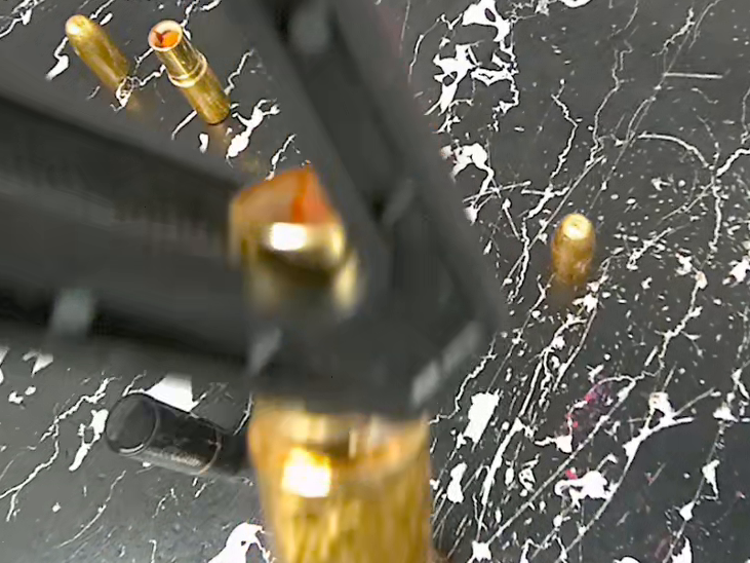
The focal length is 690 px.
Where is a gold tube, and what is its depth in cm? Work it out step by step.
Position in the image: (187, 66)
Edges: (156, 25), (222, 120)
Span in pixels = sqrt((222 - 156)**2 + (120 - 25)**2) = 116 px
True span ~ 5.5 cm
Depth = focal length * true span / span in pixels = 690 * 5.5 / 116 = 32.7 cm
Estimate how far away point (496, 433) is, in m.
0.291
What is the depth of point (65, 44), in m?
0.403
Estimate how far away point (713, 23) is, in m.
0.357
